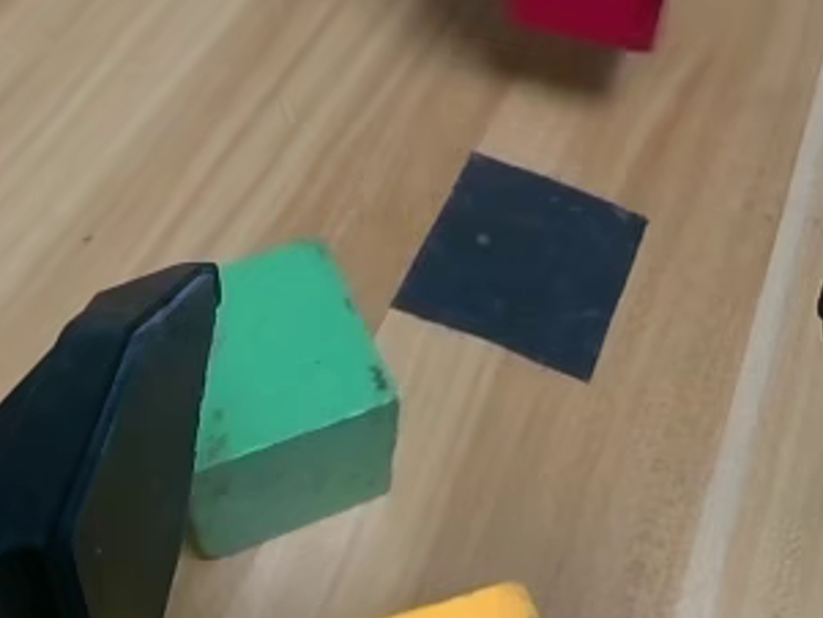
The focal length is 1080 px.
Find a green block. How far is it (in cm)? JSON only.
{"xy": [296, 433], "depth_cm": 18.7}
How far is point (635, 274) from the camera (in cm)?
26.3
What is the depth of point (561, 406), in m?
0.238
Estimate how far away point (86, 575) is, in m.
0.078
